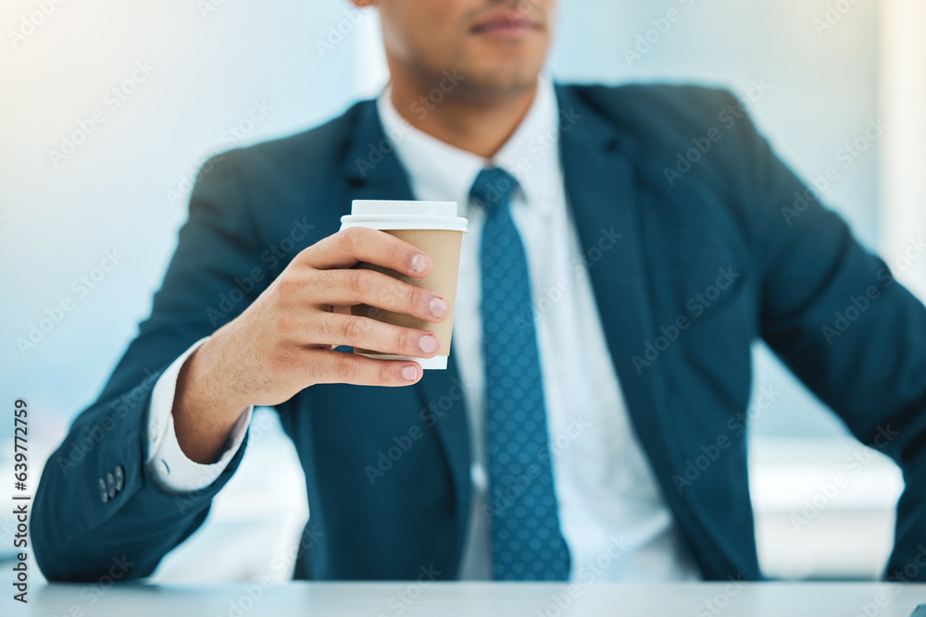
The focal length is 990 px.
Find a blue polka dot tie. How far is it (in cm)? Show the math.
Position in the image: (515, 401)
Edges: (493, 167), (531, 578)
Size in pixels = √((531 − 493)² + (578 − 167)²) = 413 px
Actual size ≈ 37.9 cm
Distance = focal length × actual size ÷ size in pixels = 990 × 37.9 ÷ 413 = 90.8 cm
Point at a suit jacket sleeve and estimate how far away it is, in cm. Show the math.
Position in the image: (128, 396)
Edges: (76, 577), (235, 152)
Size in pixels = √((235 − 76)² + (577 − 152)²) = 454 px
Actual size ≈ 36.9 cm
Distance = focal length × actual size ÷ size in pixels = 990 × 36.9 ÷ 454 = 80.5 cm
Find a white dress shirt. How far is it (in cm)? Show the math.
Position in the image: (570, 365)
Edges: (389, 92), (622, 580)
Size in pixels = √((622 − 389)² + (580 − 92)²) = 541 px
Actual size ≈ 52.2 cm
Distance = focal length × actual size ÷ size in pixels = 990 × 52.2 ÷ 541 = 95.5 cm
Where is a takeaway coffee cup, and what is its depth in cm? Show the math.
Position in the image: (433, 242)
Edges: (409, 202), (428, 368)
Size in pixels = √((428 − 409)² + (368 − 202)²) = 167 px
Actual size ≈ 10.3 cm
Distance = focal length × actual size ÷ size in pixels = 990 × 10.3 ÷ 167 = 61.1 cm
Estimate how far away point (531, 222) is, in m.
0.999
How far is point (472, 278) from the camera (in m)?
0.966
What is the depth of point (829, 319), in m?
0.989
